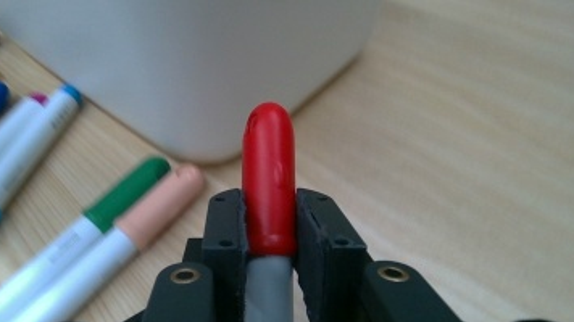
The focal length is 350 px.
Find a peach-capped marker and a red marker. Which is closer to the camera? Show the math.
Peach-capped marker: pixel (160, 205), depth ≈ 15.7 cm
Red marker: pixel (270, 137), depth ≈ 10.8 cm
Compare the depths: 10.8 < 15.7
Closer: red marker
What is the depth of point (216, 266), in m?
0.073
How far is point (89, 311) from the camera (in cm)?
14.6
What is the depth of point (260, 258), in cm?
9.4
